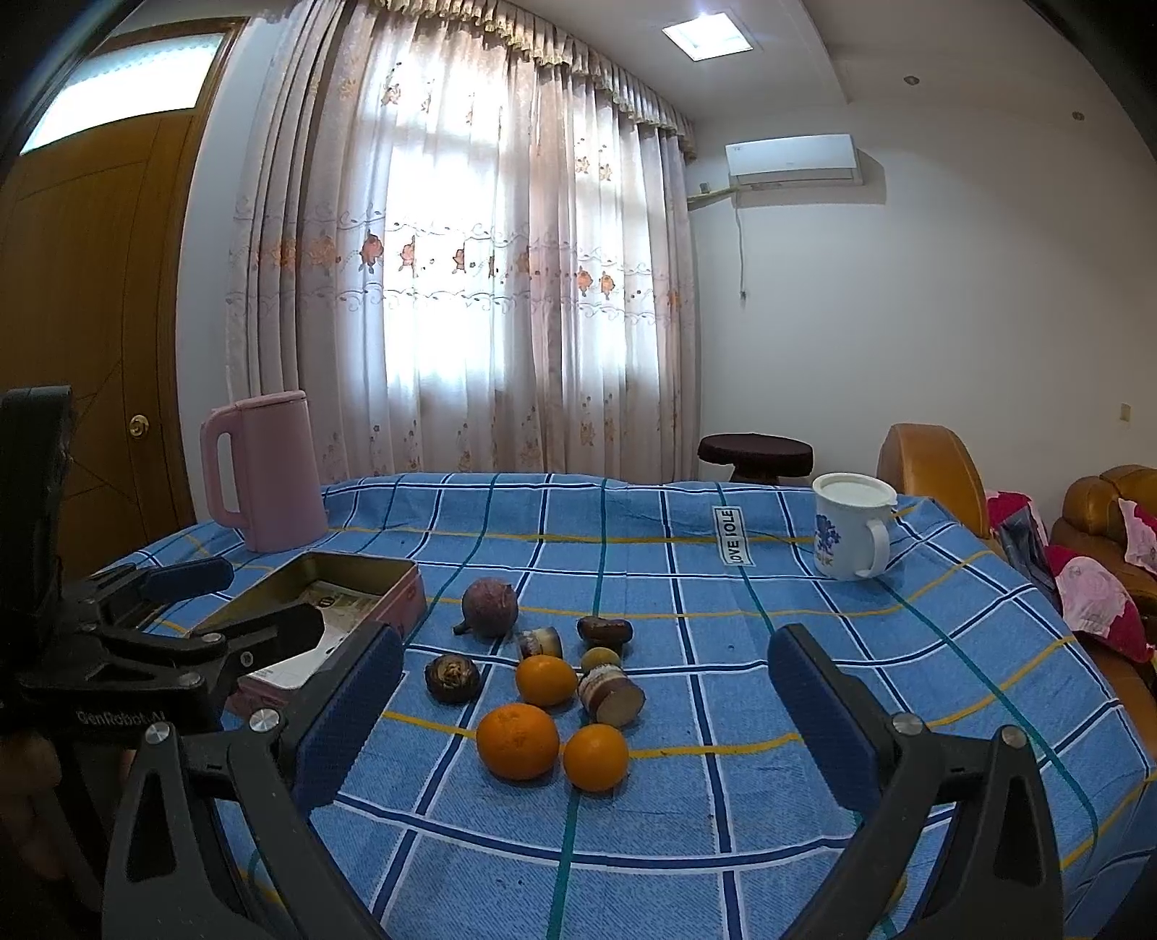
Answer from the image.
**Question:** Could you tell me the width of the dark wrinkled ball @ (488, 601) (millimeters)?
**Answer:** 45 mm

